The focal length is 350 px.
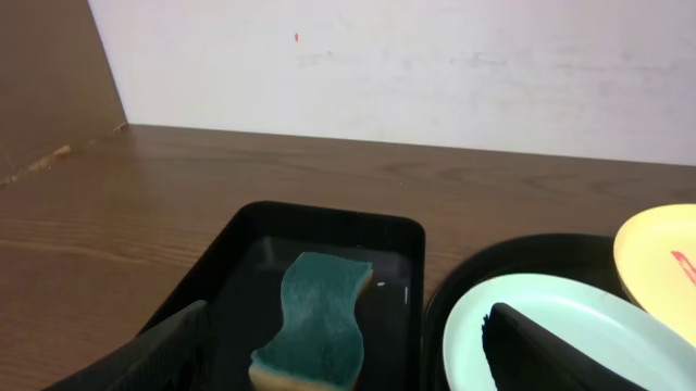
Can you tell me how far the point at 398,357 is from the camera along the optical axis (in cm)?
26.5

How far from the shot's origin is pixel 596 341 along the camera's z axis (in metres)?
0.275

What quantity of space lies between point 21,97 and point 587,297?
73.6cm

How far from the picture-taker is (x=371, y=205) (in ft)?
1.474

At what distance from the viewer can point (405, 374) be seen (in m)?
0.254

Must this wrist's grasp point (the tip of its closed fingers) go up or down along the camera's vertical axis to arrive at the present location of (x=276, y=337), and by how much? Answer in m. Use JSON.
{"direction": "down", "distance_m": 0.066}

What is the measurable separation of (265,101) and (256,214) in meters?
0.312

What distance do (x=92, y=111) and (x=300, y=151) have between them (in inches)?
14.84

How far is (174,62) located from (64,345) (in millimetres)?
492

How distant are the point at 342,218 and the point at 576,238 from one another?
0.244m

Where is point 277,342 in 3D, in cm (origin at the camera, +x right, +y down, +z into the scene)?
(-5.0, 10.2, 24.4)

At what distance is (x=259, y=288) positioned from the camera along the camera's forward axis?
324 millimetres

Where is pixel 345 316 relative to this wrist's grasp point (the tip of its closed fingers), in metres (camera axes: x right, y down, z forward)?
(-0.003, 0.058, 0.172)

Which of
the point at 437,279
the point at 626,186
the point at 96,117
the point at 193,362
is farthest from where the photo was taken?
the point at 96,117

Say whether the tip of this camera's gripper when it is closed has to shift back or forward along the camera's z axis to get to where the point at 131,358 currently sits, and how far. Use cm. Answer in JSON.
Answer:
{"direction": "back", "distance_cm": 3.1}

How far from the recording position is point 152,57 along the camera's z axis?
0.610m

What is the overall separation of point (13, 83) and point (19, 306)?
0.363 meters

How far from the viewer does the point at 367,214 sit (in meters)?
0.357

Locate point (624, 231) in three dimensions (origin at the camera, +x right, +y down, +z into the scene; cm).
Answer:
(26.2, 3.4, 33.4)

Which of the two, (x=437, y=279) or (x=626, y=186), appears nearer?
(x=437, y=279)

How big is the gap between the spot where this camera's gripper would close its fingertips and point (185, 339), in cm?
4.0

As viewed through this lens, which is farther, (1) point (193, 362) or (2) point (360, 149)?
(2) point (360, 149)

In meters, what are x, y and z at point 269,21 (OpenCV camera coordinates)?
(-0.127, -0.274, 0.549)

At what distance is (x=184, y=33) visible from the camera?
580 millimetres

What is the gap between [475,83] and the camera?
0.546m

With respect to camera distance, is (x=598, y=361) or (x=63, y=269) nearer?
(x=598, y=361)

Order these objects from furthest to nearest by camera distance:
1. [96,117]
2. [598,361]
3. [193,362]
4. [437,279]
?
[96,117] > [437,279] > [598,361] > [193,362]
